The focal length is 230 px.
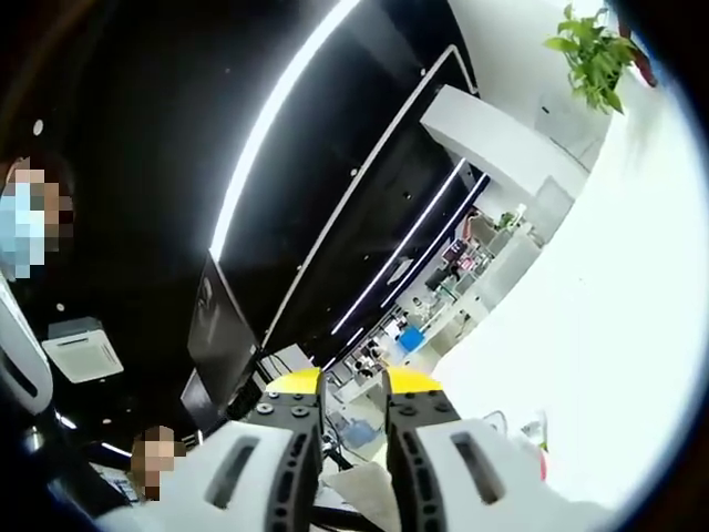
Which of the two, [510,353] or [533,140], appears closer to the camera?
[510,353]

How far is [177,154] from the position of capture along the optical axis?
52.74 inches

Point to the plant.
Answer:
(598, 50)

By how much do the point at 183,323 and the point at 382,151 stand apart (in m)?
3.432

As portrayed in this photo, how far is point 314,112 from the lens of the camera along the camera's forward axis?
1.908 meters

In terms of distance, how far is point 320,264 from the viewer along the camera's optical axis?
3605mm

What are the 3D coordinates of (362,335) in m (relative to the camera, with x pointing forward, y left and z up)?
(5.047, -0.244, -1.563)

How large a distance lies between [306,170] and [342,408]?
3.469 m

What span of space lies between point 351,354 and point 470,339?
448.3cm

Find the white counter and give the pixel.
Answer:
(598, 355)

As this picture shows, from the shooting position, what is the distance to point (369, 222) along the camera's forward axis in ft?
11.835

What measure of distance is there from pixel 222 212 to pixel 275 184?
0.769 m

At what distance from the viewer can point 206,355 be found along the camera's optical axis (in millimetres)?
696

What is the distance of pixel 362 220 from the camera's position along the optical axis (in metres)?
3.494

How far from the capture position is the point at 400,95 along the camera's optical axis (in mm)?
2249

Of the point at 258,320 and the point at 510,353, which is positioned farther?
the point at 258,320

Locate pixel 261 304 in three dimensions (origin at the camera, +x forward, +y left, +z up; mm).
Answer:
(3384, 1384, -603)

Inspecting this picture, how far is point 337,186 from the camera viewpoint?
2.764m

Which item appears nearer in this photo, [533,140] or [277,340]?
[533,140]
